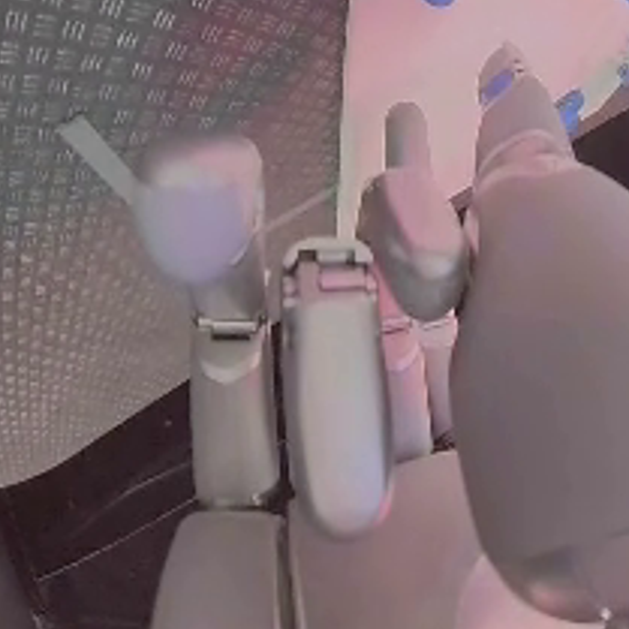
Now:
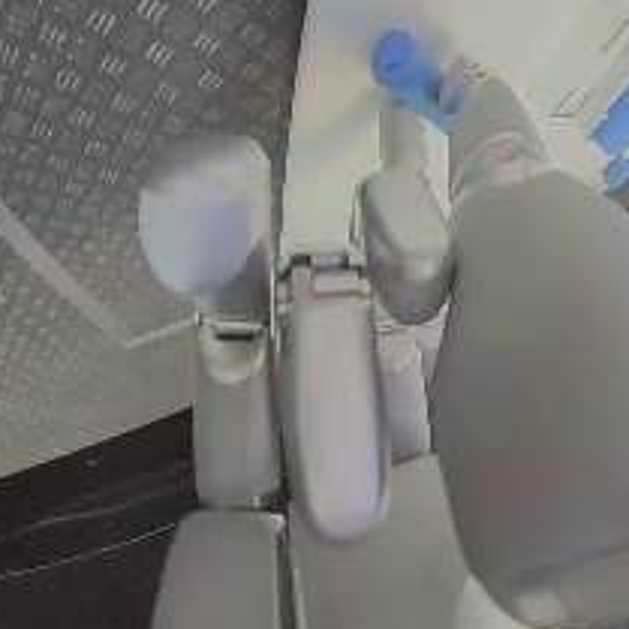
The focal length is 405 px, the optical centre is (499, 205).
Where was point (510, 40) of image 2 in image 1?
out of view
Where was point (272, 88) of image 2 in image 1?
out of view
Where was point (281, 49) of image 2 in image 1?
out of view
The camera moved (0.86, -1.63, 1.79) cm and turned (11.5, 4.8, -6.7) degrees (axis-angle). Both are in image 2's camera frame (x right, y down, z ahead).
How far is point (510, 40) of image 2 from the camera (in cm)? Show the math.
In image 1: out of view, so can't triangulate
Depth ~ 13.8 cm
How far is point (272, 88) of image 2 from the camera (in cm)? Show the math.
In image 1: out of view, so can't triangulate
Depth ~ 10.6 cm
